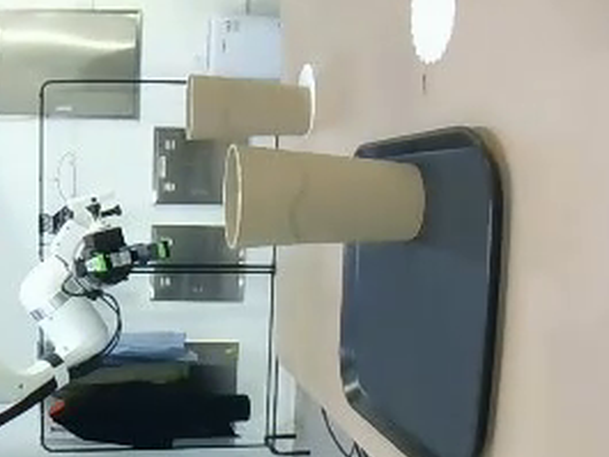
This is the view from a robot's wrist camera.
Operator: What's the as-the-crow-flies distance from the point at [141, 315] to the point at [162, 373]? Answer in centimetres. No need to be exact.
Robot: 34
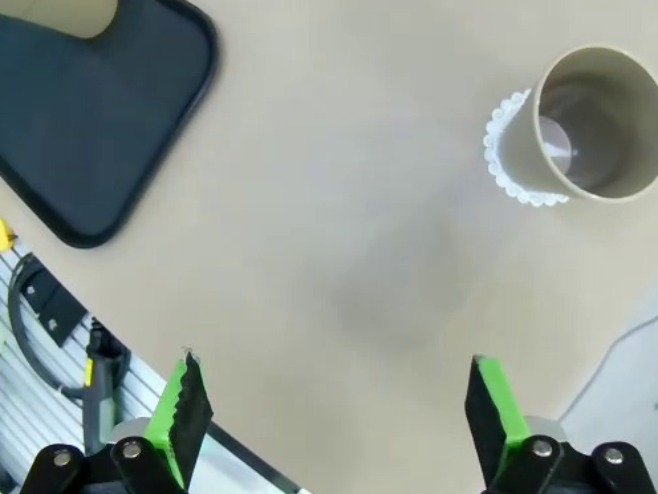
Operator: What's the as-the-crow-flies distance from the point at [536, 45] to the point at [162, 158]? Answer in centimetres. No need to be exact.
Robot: 35
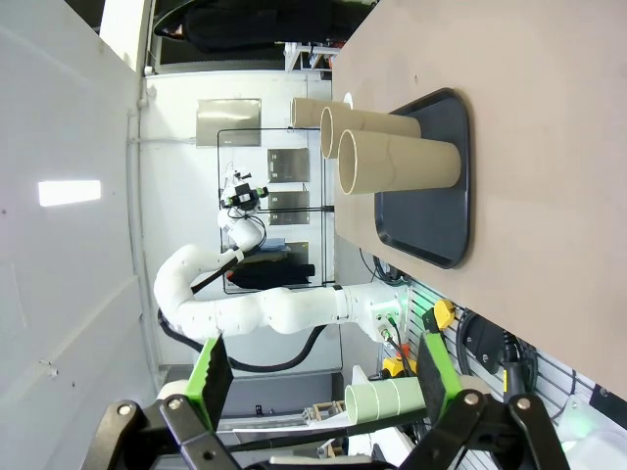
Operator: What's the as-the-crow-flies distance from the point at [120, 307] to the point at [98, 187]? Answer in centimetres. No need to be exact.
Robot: 128
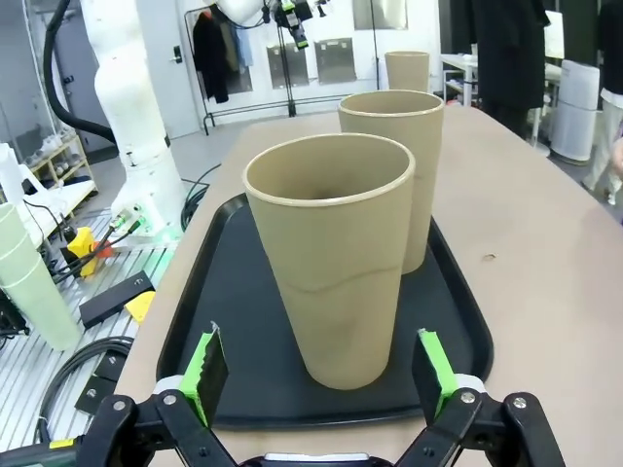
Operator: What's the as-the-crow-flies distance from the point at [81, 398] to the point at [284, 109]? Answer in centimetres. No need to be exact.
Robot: 378
